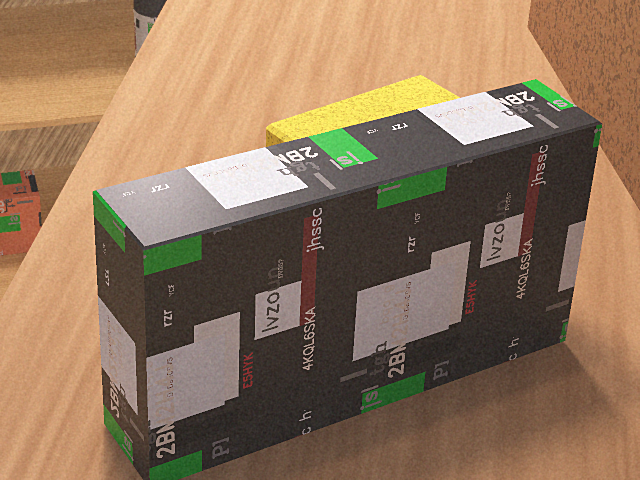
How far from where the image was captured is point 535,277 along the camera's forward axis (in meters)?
0.51

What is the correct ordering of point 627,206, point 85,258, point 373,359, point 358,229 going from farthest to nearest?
point 627,206 > point 85,258 > point 373,359 > point 358,229

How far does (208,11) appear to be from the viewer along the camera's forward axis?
77.2cm

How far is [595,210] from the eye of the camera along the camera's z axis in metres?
0.62

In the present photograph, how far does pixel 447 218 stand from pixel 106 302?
0.11 meters

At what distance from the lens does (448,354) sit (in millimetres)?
508

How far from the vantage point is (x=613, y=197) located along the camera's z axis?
629 millimetres

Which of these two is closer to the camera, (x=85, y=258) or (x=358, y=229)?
(x=358, y=229)

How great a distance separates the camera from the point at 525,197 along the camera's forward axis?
0.49m

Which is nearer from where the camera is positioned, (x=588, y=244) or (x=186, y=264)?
(x=186, y=264)

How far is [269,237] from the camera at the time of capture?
0.44 m

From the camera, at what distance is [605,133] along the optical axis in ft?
2.16

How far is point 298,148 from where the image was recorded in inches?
18.28

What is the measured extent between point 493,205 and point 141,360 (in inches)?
5.07

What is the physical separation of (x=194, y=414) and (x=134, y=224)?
0.230 ft

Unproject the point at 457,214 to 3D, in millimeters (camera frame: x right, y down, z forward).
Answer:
(45, -8, 474)

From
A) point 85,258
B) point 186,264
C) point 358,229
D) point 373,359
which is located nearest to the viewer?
point 186,264

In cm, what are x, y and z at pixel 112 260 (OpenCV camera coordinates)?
(-6.3, 0.6, 43.9)

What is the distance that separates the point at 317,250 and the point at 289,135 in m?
0.17

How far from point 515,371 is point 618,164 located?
158mm

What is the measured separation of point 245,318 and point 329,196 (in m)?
0.05

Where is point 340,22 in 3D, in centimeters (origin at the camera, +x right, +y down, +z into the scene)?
(1.1, -11.5, 76.8)

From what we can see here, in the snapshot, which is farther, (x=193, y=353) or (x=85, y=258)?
(x=85, y=258)
